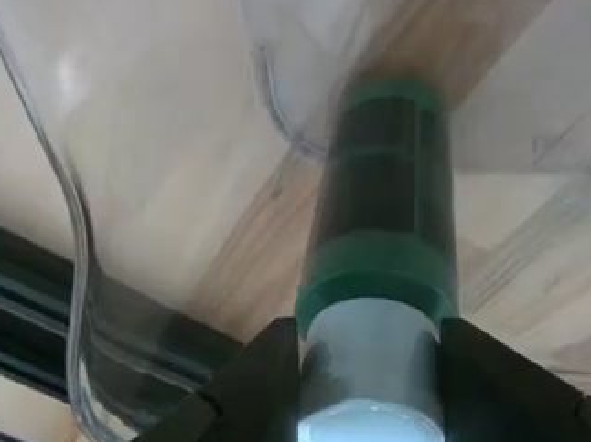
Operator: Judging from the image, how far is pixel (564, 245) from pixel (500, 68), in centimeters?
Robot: About 6.9 centimeters.
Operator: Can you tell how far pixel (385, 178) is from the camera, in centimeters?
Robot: About 12.7 centimeters.
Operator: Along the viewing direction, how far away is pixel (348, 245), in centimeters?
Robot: About 11.3 centimeters.
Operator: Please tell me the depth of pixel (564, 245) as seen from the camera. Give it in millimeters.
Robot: About 194 millimeters.
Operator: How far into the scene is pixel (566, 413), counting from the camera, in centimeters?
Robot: About 6.7 centimeters.
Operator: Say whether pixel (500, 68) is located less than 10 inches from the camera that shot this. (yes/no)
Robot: Yes.
